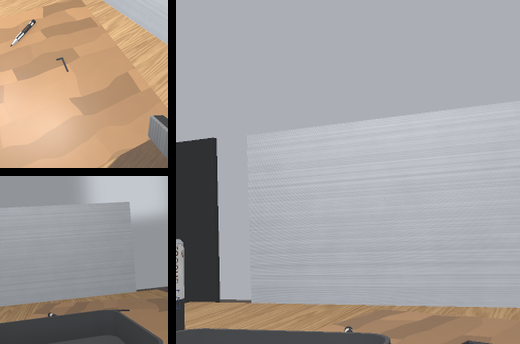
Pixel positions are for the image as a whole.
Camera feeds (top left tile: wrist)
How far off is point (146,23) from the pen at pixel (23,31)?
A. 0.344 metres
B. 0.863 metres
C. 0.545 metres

C

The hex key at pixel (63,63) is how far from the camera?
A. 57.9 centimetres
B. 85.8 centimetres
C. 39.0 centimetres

C

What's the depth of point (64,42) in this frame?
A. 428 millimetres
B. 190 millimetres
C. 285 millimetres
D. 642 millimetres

A

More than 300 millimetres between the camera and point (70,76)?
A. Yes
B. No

A

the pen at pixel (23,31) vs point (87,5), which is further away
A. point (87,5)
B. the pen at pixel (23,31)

A

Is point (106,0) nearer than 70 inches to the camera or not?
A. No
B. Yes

B

